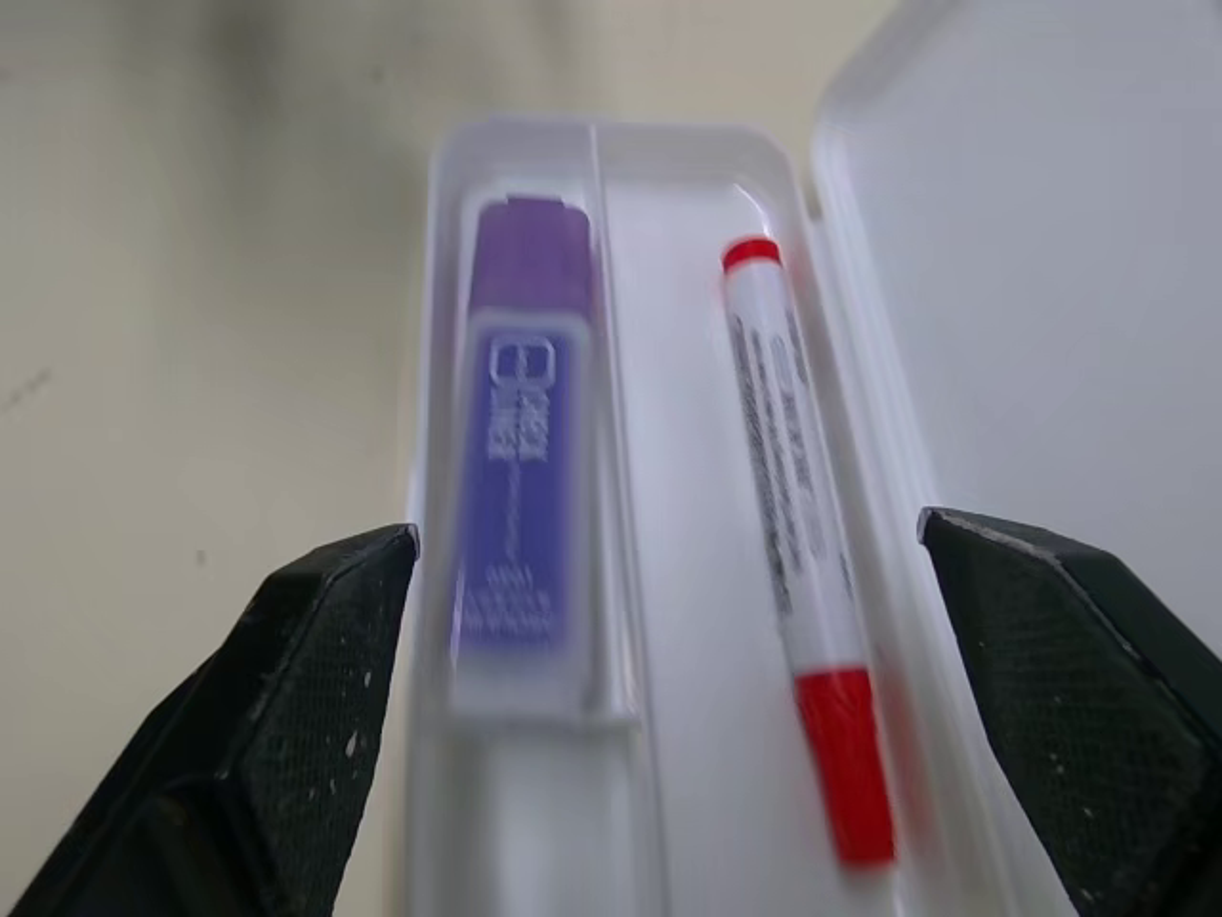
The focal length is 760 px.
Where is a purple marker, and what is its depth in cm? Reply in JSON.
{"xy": [520, 631], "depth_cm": 13.0}
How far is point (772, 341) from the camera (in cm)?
16.7
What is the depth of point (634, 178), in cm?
19.0
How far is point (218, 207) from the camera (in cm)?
17.9
